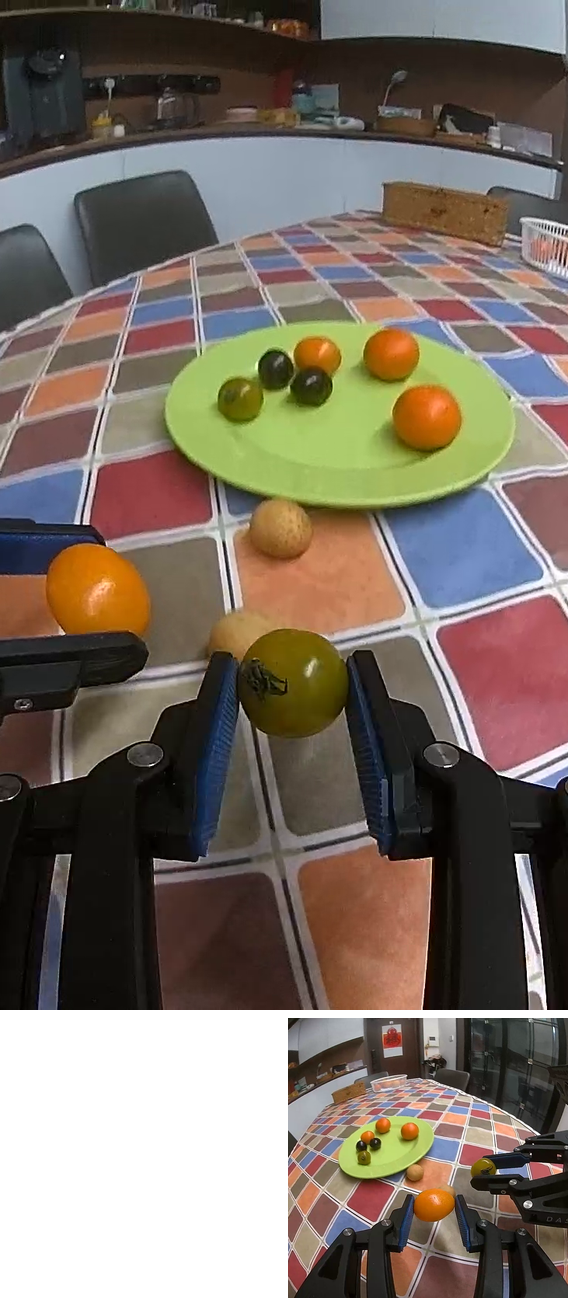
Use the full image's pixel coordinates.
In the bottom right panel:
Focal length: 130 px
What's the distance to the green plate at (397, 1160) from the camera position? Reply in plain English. As far as I can tell, the green plate at (397, 1160) is 0.241 m from the camera.
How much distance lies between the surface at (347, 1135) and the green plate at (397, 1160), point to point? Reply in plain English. The real-world distance between the surface at (347, 1135) and the green plate at (397, 1160) is approximately 0.238 m.
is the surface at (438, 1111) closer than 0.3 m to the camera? no
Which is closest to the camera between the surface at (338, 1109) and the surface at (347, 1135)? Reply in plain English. Of the surface at (338, 1109) and the surface at (347, 1135), nearest the camera position is the surface at (347, 1135).
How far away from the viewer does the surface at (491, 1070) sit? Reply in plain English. From the lens, the surface at (491, 1070) is about 1.240 m away.
